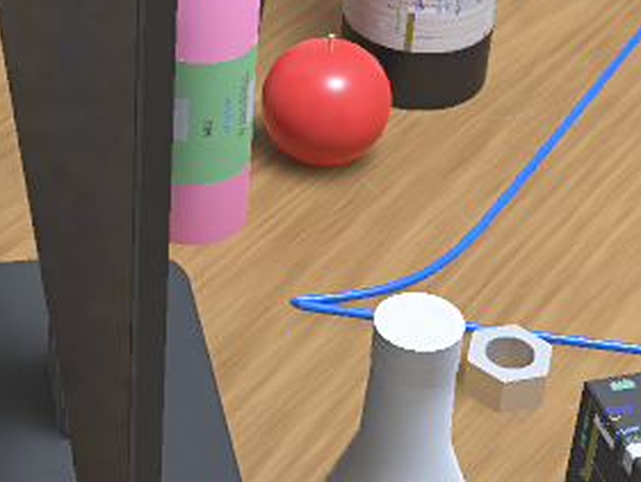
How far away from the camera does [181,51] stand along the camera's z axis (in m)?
1.022

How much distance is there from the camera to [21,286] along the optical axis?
104.3 centimetres

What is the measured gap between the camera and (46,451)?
3.119ft

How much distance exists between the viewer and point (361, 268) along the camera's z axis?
109.1cm

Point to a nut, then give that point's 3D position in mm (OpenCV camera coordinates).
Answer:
[496, 362], at (86, 60, 1034)

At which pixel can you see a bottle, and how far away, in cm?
(213, 39), 101.8 cm

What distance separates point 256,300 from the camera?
1.064 meters

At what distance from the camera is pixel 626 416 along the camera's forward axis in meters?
0.692

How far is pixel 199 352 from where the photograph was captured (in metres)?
1.013
